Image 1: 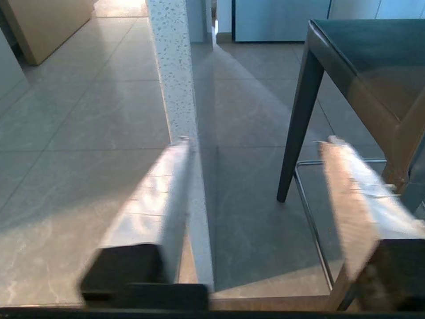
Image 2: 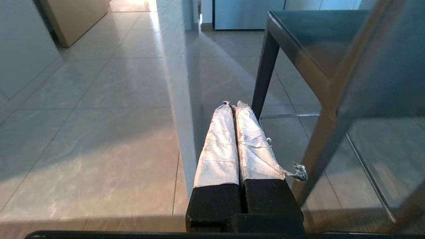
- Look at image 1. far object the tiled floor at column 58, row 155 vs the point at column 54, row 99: the point at column 54, row 99
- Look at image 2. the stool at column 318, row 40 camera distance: 436 mm
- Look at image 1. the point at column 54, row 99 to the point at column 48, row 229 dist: 820 mm
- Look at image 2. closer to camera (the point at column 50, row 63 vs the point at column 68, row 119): the point at column 68, row 119
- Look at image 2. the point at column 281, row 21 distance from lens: 523 mm
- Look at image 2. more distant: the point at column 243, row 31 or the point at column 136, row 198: the point at column 243, row 31
